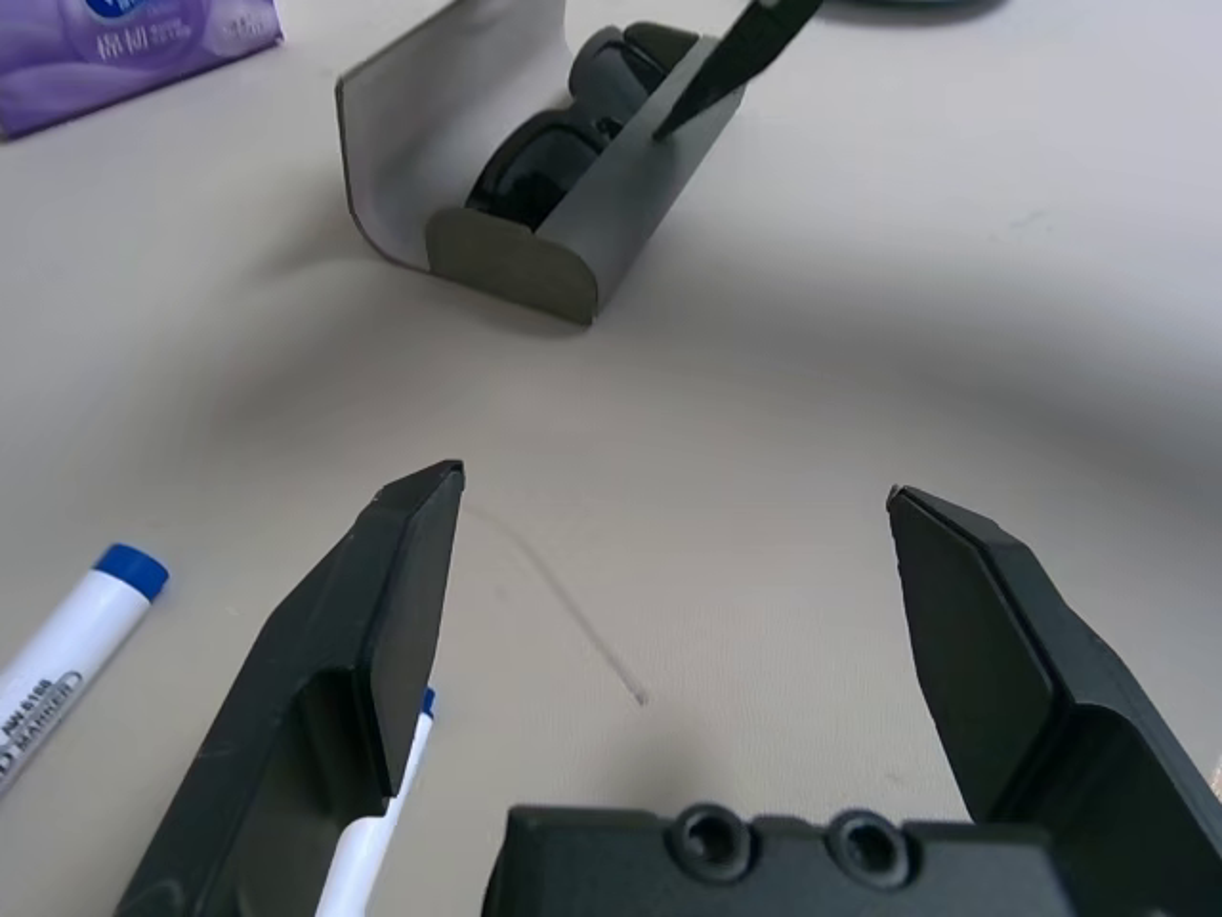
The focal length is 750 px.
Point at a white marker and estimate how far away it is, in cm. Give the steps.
Pixel: (48, 677)
Edge pixels: (31, 640), (88, 685)
Size in pixels = √((88 − 31)² + (685 − 640)²) = 73 px
True size ≈ 1.4 cm
Distance from the camera = focal length × true size / size in pixels = 750 × 1.4 / 73 = 14.4 cm
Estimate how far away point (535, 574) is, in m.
0.18
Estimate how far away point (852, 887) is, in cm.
5.3
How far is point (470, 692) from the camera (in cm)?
16.0
